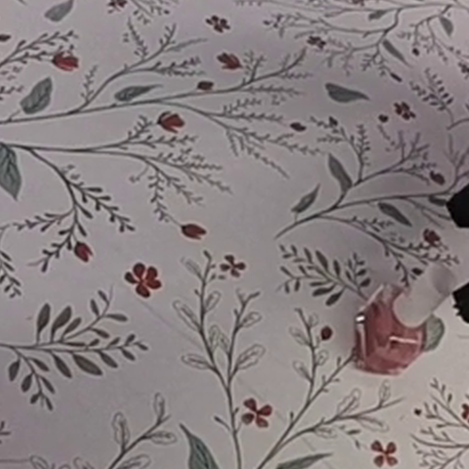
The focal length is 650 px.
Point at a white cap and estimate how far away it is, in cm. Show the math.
Position in the image: (433, 286)
Edge pixels: (399, 321), (449, 271)
Apparent size = √((449 − 399)² + (321 − 271)²) = 71 px
Actual size ≈ 3.2 cm
Distance from the camera = focal length × actual size / apparent size = 650 × 3.2 / 71 = 29.3 cm
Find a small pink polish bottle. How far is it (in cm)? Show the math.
Position in the image: (389, 328)
Edge pixels: (370, 301), (426, 329)
Apparent size = √((426 − 370)² + (329 − 301)²) = 63 px
Actual size ≈ 3.0 cm
Distance from the camera = focal length × actual size / apparent size = 650 × 3.0 / 63 = 31.0 cm
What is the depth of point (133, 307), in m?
0.281
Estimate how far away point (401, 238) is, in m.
0.372
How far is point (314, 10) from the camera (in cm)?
48.7
